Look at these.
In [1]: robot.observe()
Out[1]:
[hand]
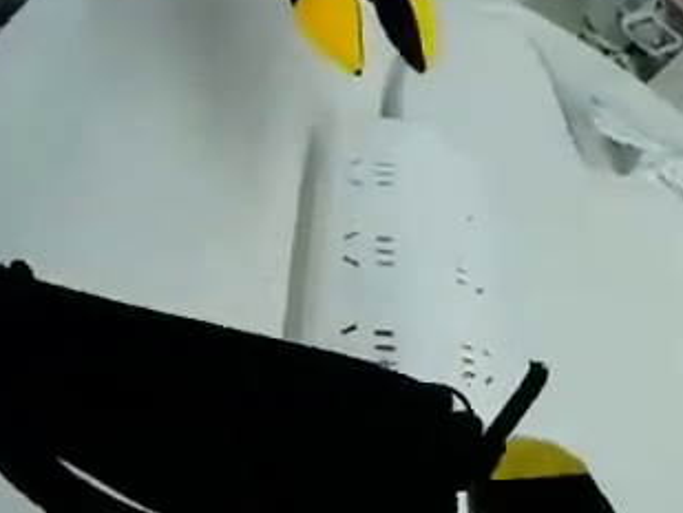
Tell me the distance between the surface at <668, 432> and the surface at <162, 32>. approximately 17.7 inches
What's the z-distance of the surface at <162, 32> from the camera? approximately 10.0 inches
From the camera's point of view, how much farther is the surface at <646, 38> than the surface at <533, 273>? approximately 80.8 inches
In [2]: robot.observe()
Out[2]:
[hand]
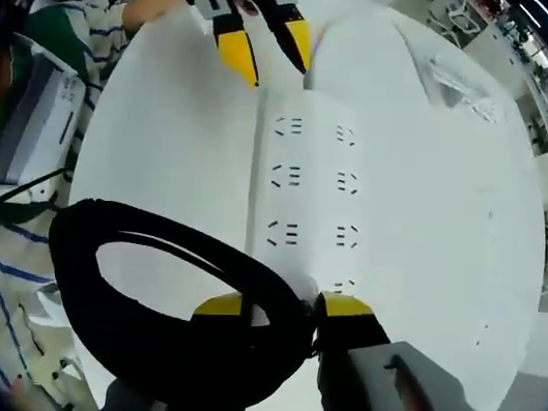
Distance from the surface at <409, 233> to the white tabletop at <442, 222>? approximately 2.7 inches
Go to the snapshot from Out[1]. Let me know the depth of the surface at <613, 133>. approximately 15.5 inches
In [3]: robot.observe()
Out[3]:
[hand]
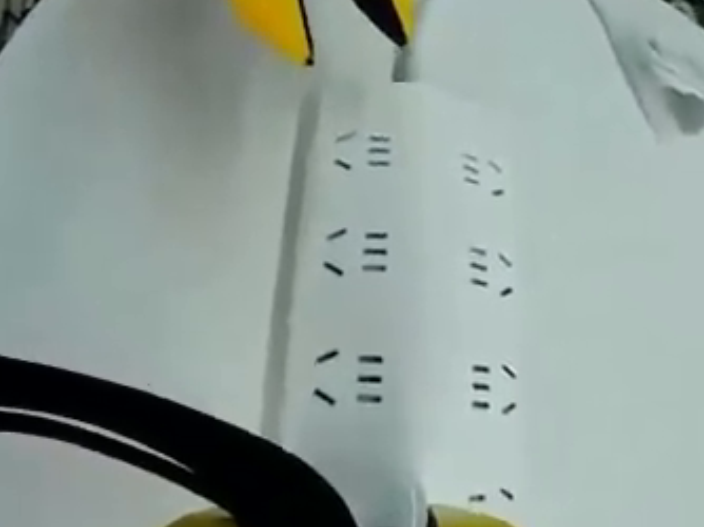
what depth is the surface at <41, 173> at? approximately 7.1 inches
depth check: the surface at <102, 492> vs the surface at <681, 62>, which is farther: the surface at <681, 62>
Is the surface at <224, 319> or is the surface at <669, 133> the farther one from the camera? the surface at <669, 133>
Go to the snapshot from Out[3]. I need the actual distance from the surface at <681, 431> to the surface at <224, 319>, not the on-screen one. approximately 10.2 inches
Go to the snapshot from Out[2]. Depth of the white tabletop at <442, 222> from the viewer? approximately 8.8 inches
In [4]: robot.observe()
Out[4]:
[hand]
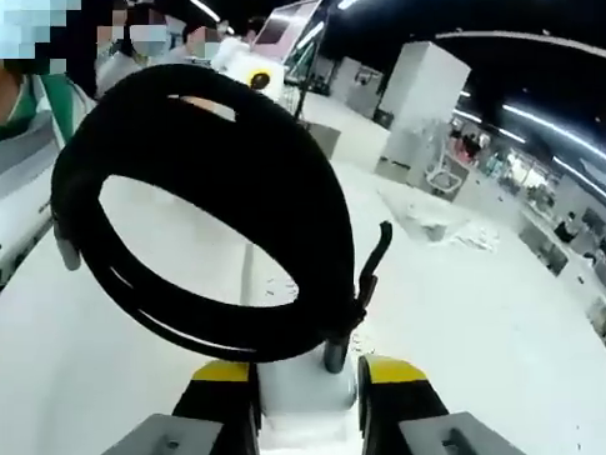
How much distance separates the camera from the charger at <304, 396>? approximately 3.0 inches
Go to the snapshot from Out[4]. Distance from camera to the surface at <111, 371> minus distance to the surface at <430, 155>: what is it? approximately -132.2 inches
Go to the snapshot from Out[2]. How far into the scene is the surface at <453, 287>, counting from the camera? approximately 8.4 inches
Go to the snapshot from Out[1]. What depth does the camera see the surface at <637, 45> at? approximately 94.2 inches
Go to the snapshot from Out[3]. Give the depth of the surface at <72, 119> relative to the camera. approximately 7.7 inches
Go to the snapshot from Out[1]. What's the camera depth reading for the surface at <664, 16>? approximately 90.5 inches
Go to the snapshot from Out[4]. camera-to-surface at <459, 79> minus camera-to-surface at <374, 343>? approximately 131.3 inches
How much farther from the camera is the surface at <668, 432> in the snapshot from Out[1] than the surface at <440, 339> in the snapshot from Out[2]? 2.8 inches
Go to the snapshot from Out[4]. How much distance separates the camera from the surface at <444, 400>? approximately 6.6 inches
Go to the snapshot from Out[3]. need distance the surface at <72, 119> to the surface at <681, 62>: approximately 18.5 inches
